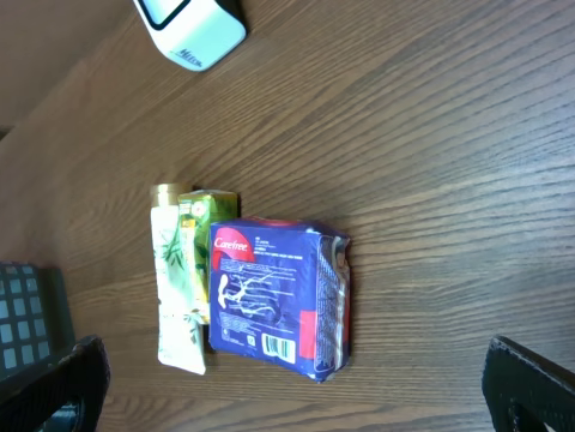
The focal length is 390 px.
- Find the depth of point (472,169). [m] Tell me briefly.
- Estimated at 0.282 meters.
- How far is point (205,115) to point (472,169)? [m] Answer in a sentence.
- It's about 0.303 meters.
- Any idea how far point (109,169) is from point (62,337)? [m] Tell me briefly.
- 0.298 meters or so.
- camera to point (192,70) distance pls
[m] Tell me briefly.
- About 0.473 meters.
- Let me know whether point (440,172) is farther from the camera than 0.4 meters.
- no
